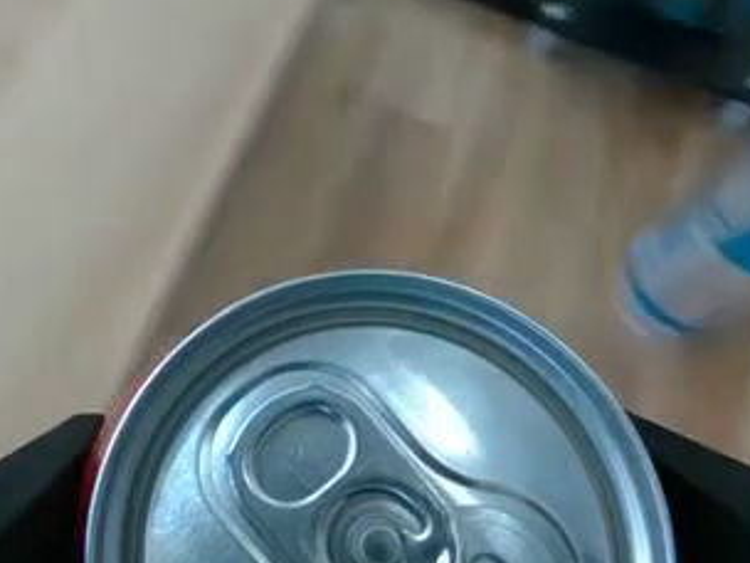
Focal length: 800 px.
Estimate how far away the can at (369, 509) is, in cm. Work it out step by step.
Physical size ≈ 6.1 cm
Opposite edges: (90, 509), (664, 509)
Size in pixels = 664 - 90 = 574 px
Distance from the camera = focal length * physical size / size in pixels = 800 * 6.1 / 574 = 8.5 cm
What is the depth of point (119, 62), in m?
0.34
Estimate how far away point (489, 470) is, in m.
0.08
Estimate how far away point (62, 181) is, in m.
0.31
